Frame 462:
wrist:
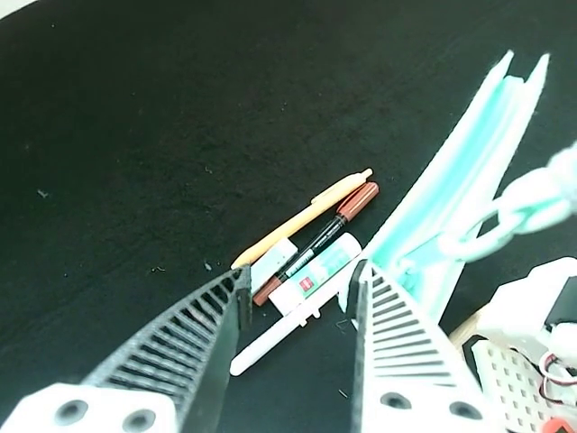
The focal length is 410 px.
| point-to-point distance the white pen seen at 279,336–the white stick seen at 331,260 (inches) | 3 |
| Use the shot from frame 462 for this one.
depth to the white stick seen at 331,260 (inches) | 12 |
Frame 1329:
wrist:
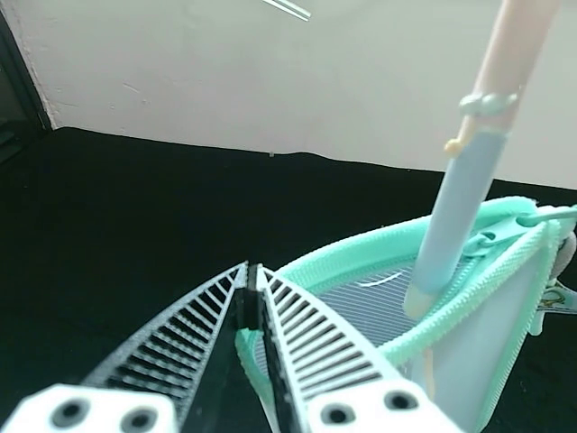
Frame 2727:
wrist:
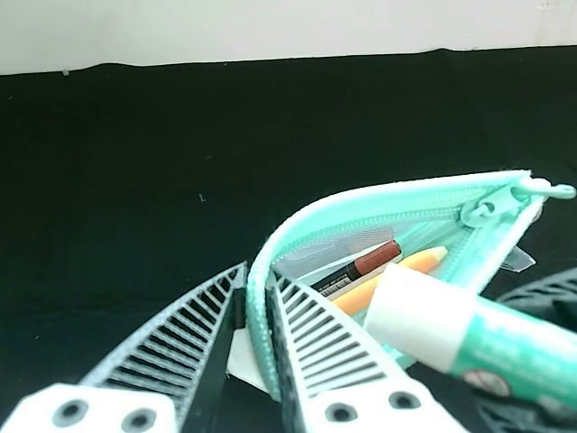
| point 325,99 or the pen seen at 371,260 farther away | point 325,99 |
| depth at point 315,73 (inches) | 18 |
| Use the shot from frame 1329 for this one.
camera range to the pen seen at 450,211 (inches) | 5 |
